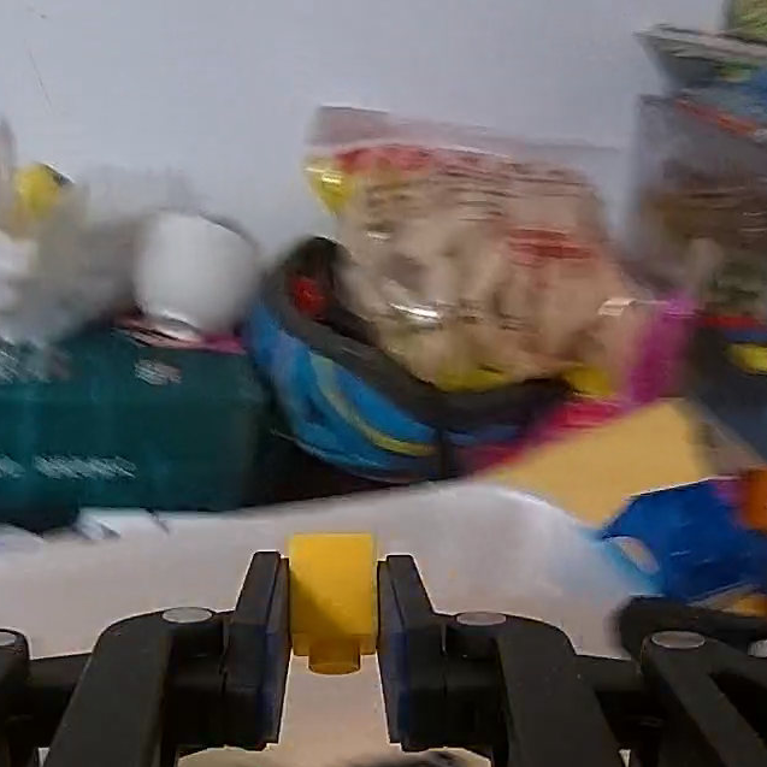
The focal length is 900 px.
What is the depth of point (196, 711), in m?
0.098
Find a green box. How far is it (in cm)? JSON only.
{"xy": [69, 423], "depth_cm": 53.5}
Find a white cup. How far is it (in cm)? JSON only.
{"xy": [195, 266], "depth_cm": 59.2}
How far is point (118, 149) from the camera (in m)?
0.655
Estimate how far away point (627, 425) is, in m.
0.530
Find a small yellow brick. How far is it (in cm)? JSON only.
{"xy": [330, 597], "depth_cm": 13.4}
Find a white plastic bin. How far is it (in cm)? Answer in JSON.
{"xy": [490, 537], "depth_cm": 37.2}
